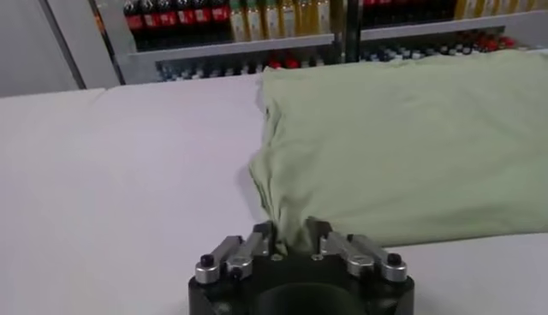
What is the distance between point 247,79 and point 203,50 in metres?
0.738

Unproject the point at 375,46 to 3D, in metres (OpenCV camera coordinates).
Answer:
(0.519, -0.591, 1.439)

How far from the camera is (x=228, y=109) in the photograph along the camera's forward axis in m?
0.465

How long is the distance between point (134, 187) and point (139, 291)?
0.130 meters

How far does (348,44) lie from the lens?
3.754ft

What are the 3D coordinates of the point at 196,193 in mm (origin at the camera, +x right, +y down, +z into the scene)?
(-87, 36, 318)

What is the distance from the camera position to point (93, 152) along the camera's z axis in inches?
15.17

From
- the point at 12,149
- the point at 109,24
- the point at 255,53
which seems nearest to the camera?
the point at 12,149

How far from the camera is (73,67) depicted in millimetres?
1840

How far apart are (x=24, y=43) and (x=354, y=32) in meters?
1.976

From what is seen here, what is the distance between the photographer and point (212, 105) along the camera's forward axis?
0.478m

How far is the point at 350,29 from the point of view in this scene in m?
1.121

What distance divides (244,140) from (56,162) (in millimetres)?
253

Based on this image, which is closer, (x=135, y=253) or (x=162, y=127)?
(x=135, y=253)

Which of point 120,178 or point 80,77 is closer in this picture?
point 120,178

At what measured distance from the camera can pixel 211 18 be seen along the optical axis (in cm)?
117.5

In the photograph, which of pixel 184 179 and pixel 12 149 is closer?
pixel 184 179

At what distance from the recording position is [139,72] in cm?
130.3

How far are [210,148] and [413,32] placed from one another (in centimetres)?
118.0

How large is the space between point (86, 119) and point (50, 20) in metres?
1.801

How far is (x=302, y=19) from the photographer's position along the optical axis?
119.7 cm

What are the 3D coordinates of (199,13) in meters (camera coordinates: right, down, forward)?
(-0.310, -0.614, 1.159)

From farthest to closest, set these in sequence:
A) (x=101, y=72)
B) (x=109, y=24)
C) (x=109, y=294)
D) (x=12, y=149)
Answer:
(x=101, y=72), (x=109, y=24), (x=12, y=149), (x=109, y=294)
